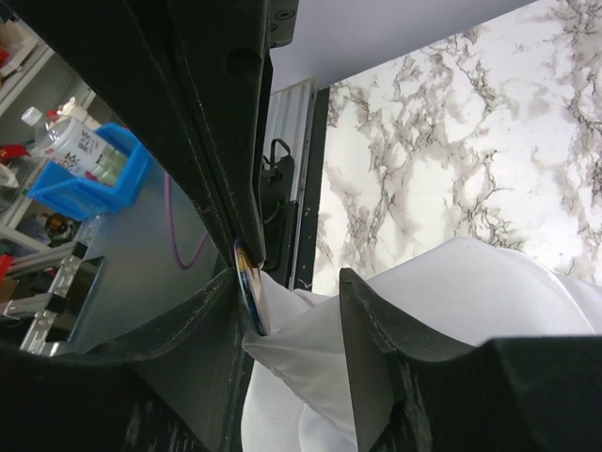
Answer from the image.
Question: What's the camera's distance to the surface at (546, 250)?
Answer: 0.329 meters

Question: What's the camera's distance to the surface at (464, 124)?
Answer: 0.449 meters

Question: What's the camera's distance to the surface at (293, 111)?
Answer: 0.654 meters

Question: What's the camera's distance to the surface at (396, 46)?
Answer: 0.606 meters

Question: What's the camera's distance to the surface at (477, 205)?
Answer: 0.385 meters

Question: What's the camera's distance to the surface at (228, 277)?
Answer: 0.132 meters

